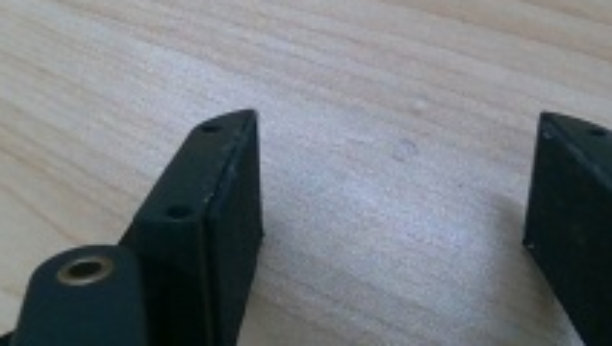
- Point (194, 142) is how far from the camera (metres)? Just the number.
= 0.088
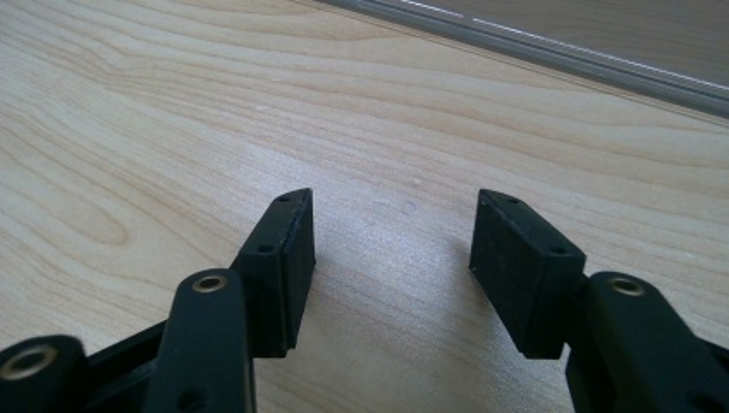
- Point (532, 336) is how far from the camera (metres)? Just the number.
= 0.072
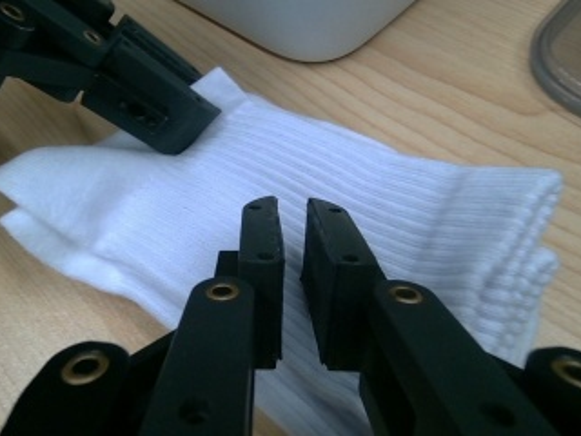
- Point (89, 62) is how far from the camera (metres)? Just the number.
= 0.108
